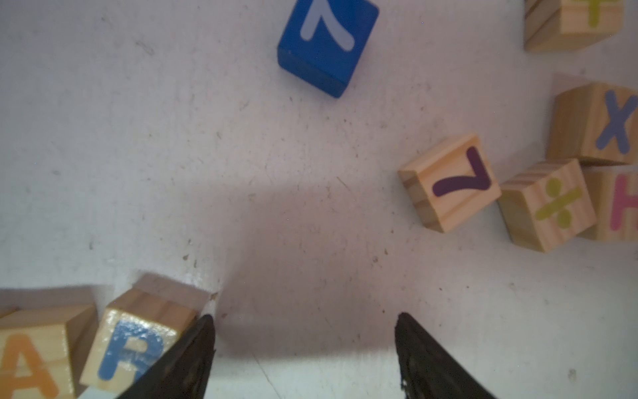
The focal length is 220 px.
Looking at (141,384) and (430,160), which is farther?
(430,160)

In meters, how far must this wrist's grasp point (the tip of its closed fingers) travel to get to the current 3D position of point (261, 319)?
0.024

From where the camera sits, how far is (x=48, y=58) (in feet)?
0.286

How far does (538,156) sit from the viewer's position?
0.364 feet

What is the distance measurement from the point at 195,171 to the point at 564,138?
0.552ft

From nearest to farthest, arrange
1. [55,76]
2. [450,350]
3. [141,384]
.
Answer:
1. [141,384]
2. [55,76]
3. [450,350]

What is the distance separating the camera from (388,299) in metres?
0.109

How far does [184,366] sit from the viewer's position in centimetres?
7.3

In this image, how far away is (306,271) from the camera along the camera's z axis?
10.4 cm

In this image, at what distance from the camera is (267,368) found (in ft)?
0.347

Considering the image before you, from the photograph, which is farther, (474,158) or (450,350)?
(450,350)

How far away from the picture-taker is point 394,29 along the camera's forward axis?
0.100 m

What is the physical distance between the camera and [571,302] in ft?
0.391

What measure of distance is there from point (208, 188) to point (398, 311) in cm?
10.5

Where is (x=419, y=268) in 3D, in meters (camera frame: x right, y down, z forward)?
(0.055, 0.032, 0.110)

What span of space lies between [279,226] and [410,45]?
0.097 meters

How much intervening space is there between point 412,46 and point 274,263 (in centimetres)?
11.1

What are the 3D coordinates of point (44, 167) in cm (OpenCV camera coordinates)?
(-10.7, -1.2, 9.0)

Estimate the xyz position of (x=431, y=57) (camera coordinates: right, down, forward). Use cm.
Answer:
(5.6, -6.1, 10.2)

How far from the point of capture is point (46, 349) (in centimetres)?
8.4

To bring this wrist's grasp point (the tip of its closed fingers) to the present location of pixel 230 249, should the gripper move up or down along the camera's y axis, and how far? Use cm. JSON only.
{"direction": "up", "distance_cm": 3.0}

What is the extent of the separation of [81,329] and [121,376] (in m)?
0.024

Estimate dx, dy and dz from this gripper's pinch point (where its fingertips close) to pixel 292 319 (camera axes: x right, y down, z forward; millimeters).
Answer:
(-9, 2, 10)

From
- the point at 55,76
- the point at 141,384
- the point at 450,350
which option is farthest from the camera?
the point at 450,350

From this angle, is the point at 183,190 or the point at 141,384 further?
the point at 183,190

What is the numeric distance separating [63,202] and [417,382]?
0.502 feet

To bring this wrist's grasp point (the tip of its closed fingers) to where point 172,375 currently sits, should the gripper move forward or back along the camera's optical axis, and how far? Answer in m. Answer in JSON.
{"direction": "back", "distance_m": 0.028}
